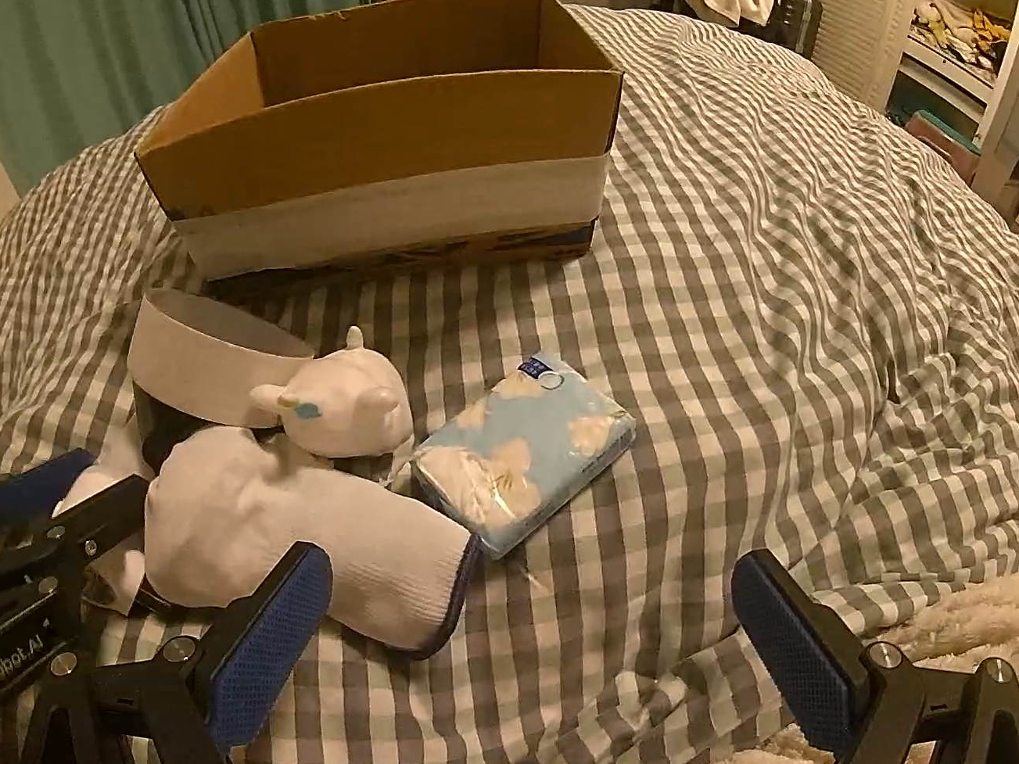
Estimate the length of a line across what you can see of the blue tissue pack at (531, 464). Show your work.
True size ≈ 5.2 cm
Opposite edges: (475, 400), (566, 504)
Apparent size = √((566 − 475)² + (504 − 400)²) = 138 px
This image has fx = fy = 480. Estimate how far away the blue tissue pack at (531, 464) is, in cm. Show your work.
Distance from the camera = focal length × true size ÷ apparent size = 480 × 5.2 ÷ 138 = 18.1 cm
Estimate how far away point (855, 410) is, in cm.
21.4
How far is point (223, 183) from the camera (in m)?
0.159
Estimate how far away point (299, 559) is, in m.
0.093
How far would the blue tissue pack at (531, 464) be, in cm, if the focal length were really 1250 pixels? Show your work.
Distance from the camera = focal length × true size ÷ apparent size = 1250 × 5.2 ÷ 138 = 47.1 cm
